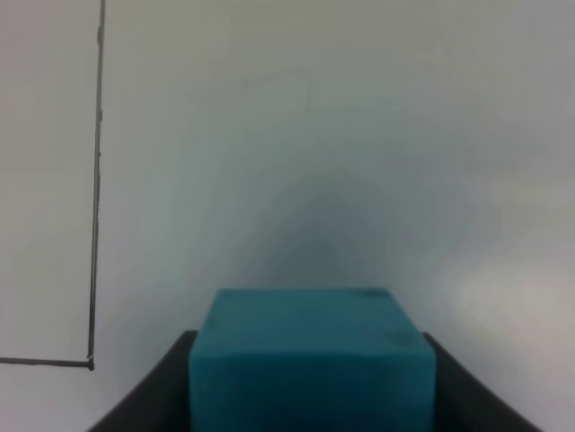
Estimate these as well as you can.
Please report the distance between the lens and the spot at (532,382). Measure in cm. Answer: 21.8cm.
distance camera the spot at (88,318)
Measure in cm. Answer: 26.7cm.
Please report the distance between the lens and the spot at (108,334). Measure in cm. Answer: 26.4cm.
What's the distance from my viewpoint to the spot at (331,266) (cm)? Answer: 24.0cm.
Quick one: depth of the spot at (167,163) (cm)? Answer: 26.0cm.
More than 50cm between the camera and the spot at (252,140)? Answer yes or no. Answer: No.
